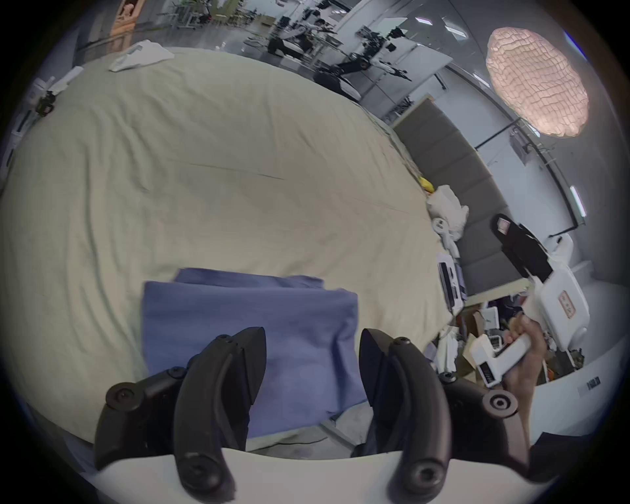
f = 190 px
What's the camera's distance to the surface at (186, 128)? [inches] roughly 8.3 inches
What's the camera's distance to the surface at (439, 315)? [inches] roughly 16.5 inches
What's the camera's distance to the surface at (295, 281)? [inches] roughly 8.7 inches
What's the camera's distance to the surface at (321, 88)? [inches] roughly 25.1 inches
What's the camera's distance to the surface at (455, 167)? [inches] roughly 27.4 inches
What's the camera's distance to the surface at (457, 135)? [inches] roughly 25.7 inches
